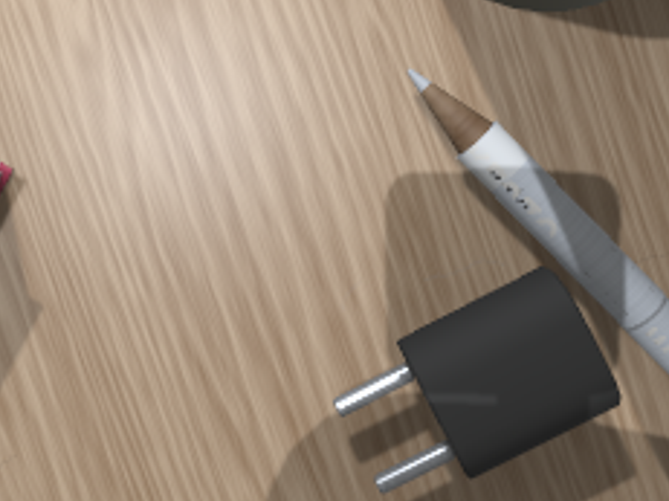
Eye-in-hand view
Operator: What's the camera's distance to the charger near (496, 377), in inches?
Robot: approximately 7.5 in
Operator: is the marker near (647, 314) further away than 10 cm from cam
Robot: yes
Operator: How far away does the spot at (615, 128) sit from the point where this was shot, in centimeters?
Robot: approximately 21.1 cm
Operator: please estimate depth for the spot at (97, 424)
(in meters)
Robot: approximately 0.213 m
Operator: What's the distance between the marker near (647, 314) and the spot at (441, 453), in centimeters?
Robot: approximately 5.2 cm
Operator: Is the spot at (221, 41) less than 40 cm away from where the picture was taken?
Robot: yes
